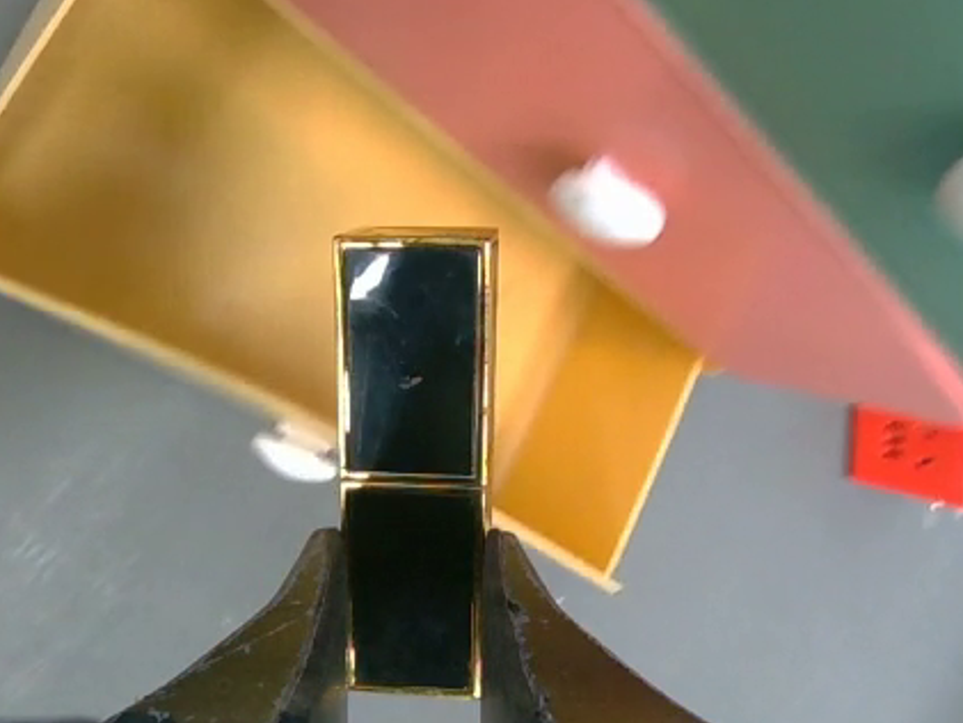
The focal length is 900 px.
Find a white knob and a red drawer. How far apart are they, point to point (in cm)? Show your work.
White knob: pixel (607, 204), depth ~ 16.1 cm
Red drawer: pixel (470, 33), depth ~ 14.1 cm
Offset in the image plane ~ 3.4 cm
Depth offset = 16.1 - 14.1 = 2.0 cm
Straight-line distance = sqrt(offset in the image plane**2 + depth offset**2) = sqrt(3.4**2 + 2.0**2) = 3.9 cm
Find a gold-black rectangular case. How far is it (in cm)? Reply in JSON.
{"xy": [412, 387], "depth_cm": 13.0}
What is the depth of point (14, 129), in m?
0.205
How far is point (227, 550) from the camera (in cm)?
25.6
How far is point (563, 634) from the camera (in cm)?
9.9
